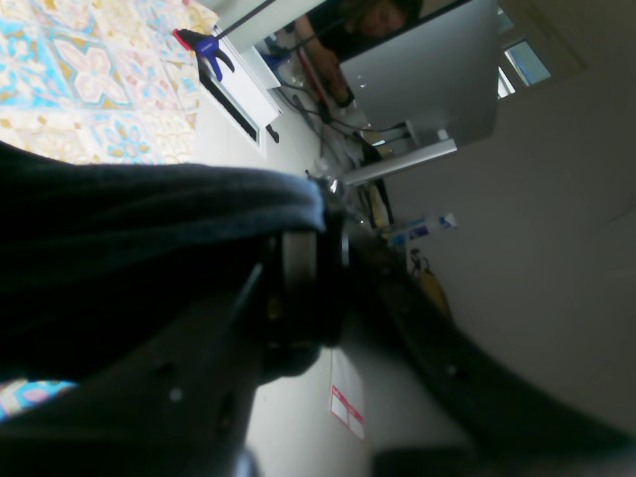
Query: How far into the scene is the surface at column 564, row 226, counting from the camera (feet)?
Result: 5.2
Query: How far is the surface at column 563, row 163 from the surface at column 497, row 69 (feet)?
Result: 3.0
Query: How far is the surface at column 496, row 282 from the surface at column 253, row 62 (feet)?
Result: 4.6
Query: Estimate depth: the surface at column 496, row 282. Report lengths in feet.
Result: 5.3
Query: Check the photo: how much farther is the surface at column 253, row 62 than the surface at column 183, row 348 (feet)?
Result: 2.2
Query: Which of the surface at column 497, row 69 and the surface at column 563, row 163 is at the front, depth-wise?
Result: surface at column 497, row 69
